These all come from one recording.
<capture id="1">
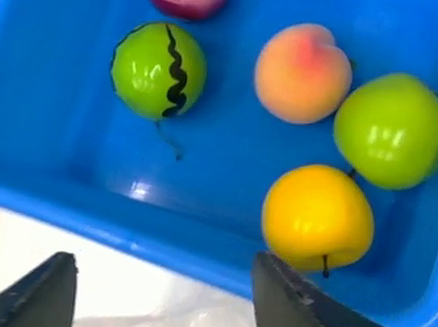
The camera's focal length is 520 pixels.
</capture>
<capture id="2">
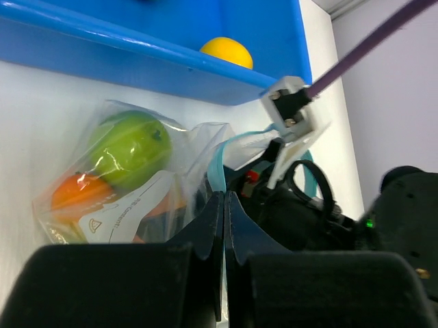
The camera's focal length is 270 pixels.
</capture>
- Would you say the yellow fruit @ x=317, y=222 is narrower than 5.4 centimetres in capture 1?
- No
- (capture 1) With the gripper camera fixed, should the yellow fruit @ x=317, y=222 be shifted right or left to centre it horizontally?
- Left
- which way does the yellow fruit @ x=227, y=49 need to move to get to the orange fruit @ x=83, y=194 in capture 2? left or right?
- Left
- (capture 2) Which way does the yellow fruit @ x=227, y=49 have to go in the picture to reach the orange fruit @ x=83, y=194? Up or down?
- Down
